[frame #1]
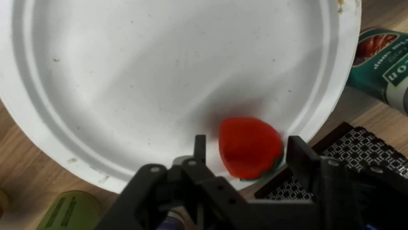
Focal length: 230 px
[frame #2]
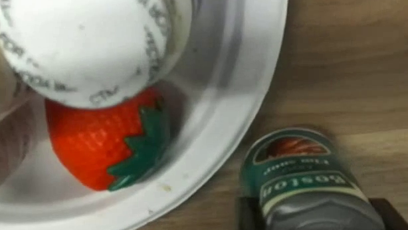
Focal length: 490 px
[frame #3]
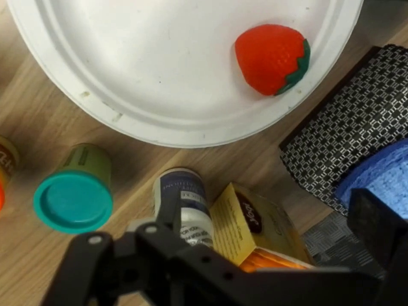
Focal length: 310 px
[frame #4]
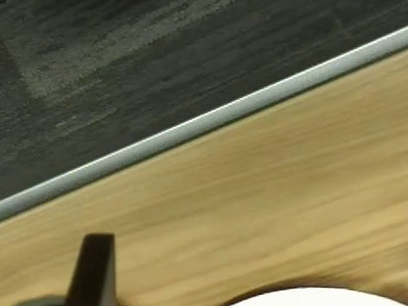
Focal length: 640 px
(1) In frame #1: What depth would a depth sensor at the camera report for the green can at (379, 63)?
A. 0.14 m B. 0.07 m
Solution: A
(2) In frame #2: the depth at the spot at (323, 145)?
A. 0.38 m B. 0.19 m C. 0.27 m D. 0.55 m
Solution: B
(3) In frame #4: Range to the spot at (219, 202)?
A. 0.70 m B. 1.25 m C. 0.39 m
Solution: C
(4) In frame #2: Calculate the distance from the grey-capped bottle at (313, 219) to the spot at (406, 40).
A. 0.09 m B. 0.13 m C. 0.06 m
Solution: A
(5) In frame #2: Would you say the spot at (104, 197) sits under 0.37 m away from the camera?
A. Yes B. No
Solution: A
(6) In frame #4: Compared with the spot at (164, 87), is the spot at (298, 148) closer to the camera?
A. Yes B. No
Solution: A
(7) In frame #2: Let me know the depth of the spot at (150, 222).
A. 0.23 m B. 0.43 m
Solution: A
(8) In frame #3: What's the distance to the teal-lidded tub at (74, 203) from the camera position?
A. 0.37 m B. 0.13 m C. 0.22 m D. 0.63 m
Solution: C
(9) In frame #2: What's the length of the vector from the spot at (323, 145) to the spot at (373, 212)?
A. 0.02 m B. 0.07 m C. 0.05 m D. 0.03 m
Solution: C
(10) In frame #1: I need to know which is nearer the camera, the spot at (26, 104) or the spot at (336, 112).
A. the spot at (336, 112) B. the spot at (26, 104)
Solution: B
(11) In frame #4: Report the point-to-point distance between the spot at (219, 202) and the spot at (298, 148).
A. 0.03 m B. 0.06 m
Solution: B
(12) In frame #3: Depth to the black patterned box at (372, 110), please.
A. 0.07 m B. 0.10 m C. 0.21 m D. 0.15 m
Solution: C
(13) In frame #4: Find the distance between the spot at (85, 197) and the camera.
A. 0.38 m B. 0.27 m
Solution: A
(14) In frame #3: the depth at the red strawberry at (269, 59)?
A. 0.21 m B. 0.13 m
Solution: A
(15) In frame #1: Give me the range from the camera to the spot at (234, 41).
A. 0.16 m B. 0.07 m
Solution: A
